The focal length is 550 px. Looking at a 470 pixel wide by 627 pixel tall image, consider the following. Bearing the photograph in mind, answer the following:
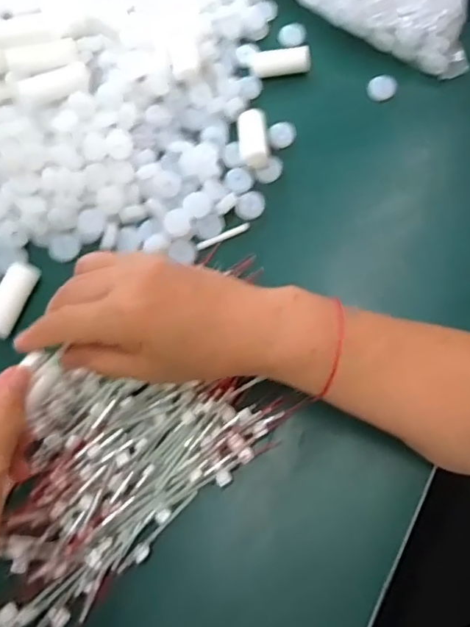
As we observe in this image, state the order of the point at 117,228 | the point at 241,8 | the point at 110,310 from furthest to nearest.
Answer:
1. the point at 241,8
2. the point at 117,228
3. the point at 110,310

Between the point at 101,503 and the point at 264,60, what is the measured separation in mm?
363

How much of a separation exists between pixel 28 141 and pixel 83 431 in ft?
0.741

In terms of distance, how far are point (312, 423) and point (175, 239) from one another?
16.7 cm

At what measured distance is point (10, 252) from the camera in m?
0.441

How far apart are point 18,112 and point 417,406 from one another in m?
0.372

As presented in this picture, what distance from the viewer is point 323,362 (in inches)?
11.94

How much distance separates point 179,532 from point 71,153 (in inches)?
11.12

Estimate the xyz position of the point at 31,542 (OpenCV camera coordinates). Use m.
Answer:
(-0.116, 0.133, 0.357)

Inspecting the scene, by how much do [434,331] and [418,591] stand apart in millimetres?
274

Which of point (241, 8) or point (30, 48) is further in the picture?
point (241, 8)

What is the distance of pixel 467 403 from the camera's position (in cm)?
29.8

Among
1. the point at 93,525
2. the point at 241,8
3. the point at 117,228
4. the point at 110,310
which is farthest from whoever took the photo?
the point at 241,8

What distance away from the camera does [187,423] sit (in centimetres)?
35.8

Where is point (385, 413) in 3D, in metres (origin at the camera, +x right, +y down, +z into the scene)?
(0.088, 0.057, 0.317)

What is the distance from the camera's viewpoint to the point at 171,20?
18.63 inches

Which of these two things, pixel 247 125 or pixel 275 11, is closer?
pixel 247 125

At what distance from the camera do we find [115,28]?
1.550 ft

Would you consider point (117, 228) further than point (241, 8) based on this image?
No

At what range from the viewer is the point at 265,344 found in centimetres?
30.5

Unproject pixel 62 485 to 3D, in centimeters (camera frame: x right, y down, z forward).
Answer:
(-10.1, 10.1, 35.9)

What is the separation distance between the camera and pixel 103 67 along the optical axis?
457mm

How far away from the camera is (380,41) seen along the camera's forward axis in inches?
17.40
